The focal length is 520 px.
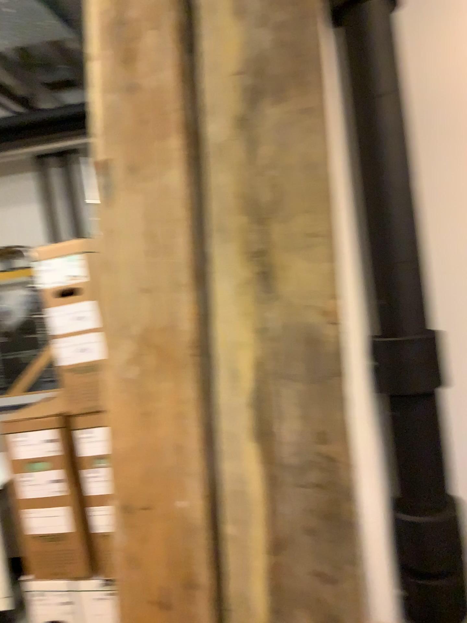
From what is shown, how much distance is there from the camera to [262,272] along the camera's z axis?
3.46 ft

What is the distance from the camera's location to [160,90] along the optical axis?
118 cm

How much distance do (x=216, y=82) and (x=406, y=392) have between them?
89cm

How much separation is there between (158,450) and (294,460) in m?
0.34

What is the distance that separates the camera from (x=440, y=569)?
63.7 inches

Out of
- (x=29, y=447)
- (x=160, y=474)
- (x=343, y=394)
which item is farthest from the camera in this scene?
(x=29, y=447)

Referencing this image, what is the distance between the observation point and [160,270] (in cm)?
119

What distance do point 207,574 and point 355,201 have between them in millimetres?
859

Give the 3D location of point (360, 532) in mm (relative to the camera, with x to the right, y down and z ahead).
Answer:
(273, 488, 1105)

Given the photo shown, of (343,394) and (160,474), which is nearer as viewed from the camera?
(343,394)

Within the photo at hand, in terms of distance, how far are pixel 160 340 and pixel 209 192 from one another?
356 mm

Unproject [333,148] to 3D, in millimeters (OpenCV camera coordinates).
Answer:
(199, -308, 1019)

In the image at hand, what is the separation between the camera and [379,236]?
4.07ft

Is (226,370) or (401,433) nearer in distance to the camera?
(226,370)

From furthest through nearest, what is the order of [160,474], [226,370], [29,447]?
[29,447] → [160,474] → [226,370]

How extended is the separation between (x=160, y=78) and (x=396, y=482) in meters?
1.22

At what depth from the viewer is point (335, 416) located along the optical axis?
100cm

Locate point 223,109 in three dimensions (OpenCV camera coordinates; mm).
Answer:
(-18, -415, 1101)

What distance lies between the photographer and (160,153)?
1.19 m

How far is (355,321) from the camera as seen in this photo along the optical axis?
1.07 metres

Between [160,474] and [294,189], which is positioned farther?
[160,474]

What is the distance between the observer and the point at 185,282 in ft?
3.75

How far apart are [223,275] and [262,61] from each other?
455mm
